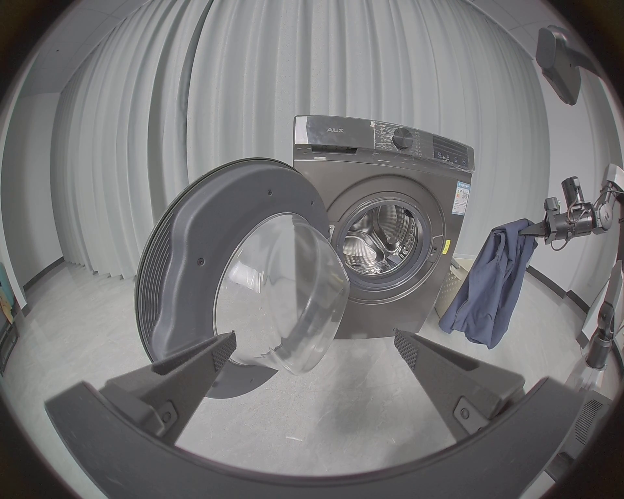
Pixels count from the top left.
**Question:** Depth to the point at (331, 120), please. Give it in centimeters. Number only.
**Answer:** 37.6

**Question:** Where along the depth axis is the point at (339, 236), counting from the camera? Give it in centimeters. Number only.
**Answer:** 51.1

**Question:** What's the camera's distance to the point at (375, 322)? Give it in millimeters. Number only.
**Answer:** 651

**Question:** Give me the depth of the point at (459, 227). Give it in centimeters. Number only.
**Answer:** 47.9

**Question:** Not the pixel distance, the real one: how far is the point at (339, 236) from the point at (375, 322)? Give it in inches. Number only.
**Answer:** 16.4

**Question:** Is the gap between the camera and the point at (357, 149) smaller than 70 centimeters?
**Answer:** yep

